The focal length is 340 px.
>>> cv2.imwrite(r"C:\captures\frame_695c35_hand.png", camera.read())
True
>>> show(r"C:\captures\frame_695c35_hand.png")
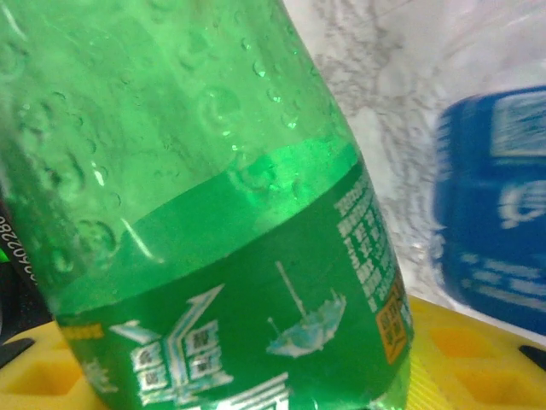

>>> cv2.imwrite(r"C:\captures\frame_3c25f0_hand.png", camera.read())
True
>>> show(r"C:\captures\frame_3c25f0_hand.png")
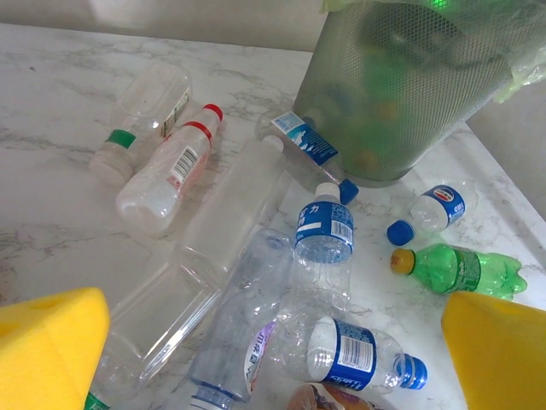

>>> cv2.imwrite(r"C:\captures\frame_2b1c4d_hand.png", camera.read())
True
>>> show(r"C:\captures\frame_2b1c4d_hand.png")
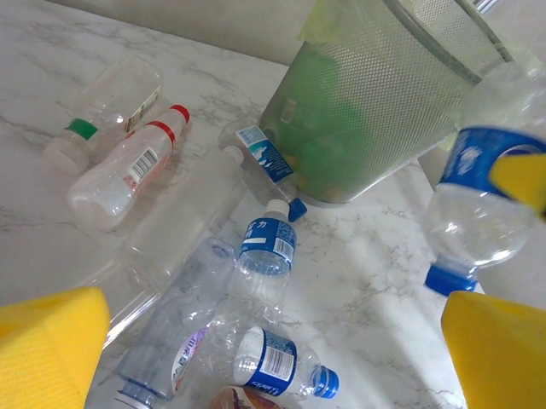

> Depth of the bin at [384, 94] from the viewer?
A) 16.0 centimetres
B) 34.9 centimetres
B) 34.9 centimetres
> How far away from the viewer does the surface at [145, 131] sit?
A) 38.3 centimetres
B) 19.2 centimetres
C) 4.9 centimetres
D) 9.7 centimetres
A) 38.3 centimetres
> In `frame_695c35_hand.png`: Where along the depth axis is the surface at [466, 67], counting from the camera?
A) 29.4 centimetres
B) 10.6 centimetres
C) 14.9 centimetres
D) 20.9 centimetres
B) 10.6 centimetres
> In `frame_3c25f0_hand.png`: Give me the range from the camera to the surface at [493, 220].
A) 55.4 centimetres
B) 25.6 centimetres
A) 55.4 centimetres
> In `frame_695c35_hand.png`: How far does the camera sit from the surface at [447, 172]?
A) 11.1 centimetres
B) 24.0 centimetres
A) 11.1 centimetres
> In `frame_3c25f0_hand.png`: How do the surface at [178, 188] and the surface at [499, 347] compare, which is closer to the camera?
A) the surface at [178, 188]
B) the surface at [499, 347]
B) the surface at [499, 347]
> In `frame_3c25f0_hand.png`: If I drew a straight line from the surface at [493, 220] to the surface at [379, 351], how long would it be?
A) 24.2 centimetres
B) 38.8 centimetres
B) 38.8 centimetres
